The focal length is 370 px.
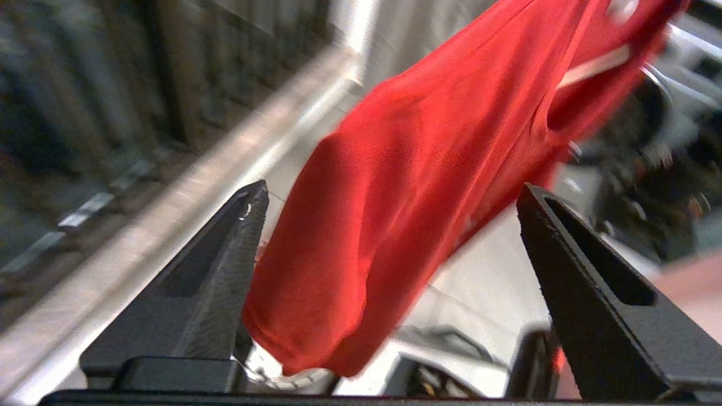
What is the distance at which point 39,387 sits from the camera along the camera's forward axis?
808 millimetres

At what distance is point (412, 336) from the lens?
102.4 centimetres

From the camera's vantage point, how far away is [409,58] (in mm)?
880

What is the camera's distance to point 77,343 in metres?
0.846

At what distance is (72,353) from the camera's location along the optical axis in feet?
2.746
